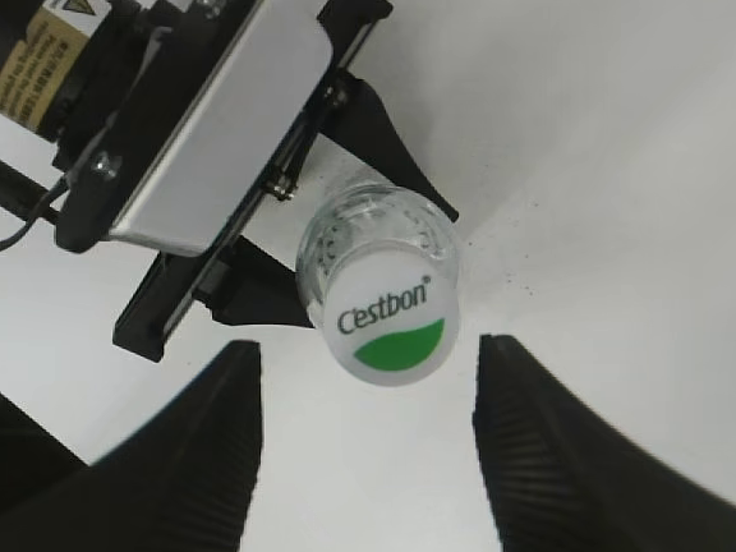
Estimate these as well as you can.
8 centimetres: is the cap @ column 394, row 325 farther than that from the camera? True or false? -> True
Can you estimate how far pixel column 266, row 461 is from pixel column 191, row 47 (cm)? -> 24.0 centimetres
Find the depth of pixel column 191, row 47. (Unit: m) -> 0.139 metres
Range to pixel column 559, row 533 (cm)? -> 7.8 centimetres
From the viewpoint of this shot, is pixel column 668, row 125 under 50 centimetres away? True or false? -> True
